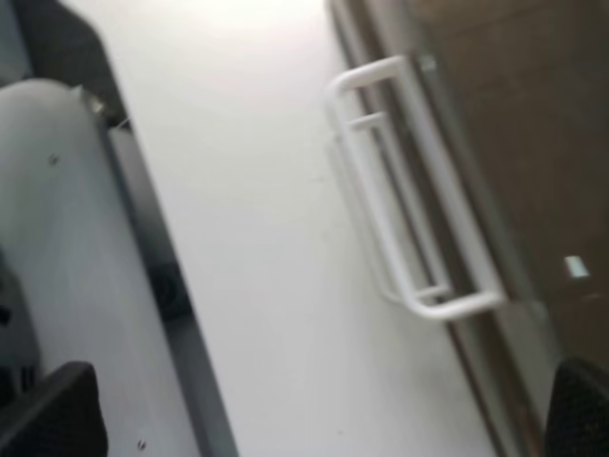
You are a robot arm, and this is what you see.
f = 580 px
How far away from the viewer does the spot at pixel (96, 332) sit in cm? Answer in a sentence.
Its depth is about 55.8 cm.
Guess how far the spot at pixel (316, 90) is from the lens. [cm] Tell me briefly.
38.2 cm.
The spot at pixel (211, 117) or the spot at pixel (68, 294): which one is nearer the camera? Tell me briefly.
the spot at pixel (211, 117)
